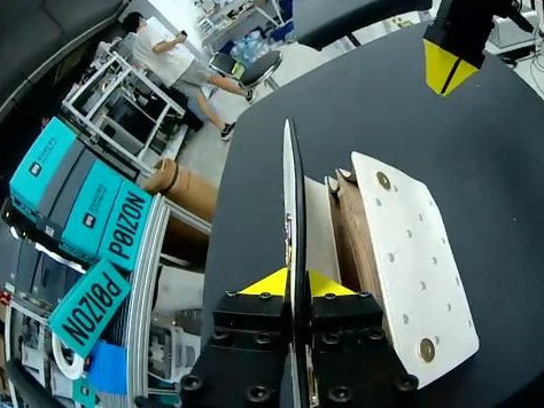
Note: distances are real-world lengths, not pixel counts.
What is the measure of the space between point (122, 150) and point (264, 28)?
10.984 feet

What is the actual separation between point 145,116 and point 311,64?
228.6 cm

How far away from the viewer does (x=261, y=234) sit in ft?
1.411

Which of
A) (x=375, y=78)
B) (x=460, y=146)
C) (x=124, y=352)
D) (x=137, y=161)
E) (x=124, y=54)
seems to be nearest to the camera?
(x=460, y=146)

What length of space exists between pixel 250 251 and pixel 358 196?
283 millimetres

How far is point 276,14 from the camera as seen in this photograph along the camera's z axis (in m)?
3.388

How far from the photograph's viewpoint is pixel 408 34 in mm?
423

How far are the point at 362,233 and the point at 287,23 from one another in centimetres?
409.9

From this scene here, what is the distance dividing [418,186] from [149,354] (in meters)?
1.464

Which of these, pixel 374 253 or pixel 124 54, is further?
pixel 124 54

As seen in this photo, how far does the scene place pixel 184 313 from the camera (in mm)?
1234

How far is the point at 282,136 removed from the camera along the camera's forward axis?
1.735 feet

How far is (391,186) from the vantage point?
0.630ft

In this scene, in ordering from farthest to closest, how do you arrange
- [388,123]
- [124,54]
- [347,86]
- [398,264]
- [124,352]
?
[124,54] > [124,352] > [347,86] > [388,123] > [398,264]

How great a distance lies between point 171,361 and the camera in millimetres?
911

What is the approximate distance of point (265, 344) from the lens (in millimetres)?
71

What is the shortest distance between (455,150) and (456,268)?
0.172m

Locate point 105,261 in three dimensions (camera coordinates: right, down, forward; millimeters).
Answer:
(-576, 208, 674)

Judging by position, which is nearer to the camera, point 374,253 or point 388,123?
point 374,253

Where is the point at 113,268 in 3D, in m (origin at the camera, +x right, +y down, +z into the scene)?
(-0.555, 0.233, 0.691)

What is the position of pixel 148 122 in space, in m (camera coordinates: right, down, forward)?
(-1.735, -1.083, 2.915)

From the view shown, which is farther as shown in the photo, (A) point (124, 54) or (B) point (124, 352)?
(A) point (124, 54)

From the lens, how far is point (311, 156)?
44.2 centimetres
